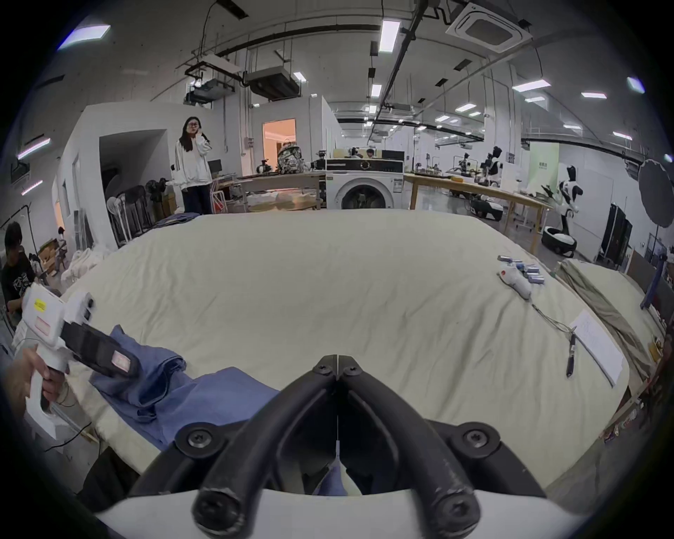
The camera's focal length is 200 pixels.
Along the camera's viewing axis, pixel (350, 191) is 57.0 in out.
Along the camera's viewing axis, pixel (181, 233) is 30.2 in out.
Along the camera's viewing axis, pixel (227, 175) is 187.9 in out.
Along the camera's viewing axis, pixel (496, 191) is 49.3 in out.
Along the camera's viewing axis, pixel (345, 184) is 55.6 in out.
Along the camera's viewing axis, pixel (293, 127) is 205.1 in out.
